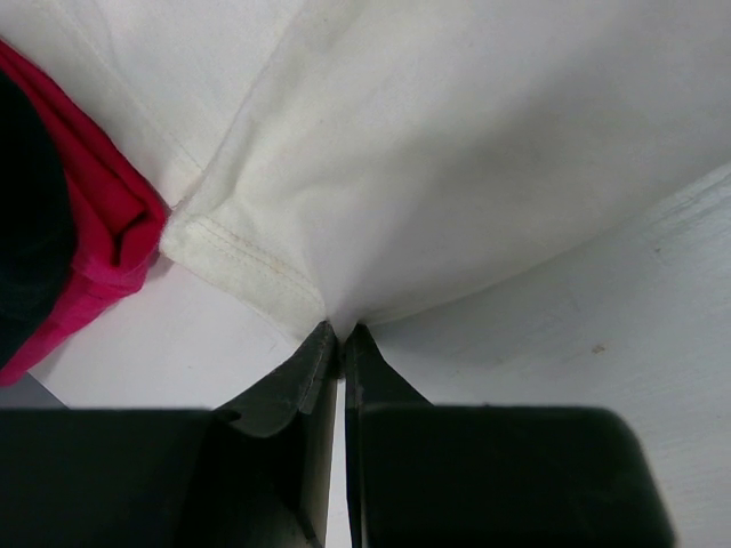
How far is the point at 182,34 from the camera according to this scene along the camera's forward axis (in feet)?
0.39

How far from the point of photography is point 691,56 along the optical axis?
80 millimetres

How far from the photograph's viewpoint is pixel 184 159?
5.49 inches

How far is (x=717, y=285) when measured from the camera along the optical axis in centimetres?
9.8

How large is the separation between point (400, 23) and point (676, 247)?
0.08 metres

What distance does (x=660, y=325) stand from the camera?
0.354ft

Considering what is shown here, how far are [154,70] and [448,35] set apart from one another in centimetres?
8.5

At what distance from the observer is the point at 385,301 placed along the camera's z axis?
0.444 ft

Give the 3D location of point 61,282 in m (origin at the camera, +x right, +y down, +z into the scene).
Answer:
(-0.097, 0.000, 0.142)

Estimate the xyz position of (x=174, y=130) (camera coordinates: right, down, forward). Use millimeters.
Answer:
(-57, -46, 135)

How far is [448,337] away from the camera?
0.446 ft

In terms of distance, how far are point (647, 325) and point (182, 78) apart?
0.14m

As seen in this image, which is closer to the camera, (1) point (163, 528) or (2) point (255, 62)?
(1) point (163, 528)

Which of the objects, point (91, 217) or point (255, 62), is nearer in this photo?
point (255, 62)

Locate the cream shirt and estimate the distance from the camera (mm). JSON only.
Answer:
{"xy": [457, 148], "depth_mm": 105}

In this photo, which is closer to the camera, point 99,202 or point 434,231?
point 434,231

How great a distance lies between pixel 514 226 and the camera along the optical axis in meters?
0.11

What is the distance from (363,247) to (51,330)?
0.509ft
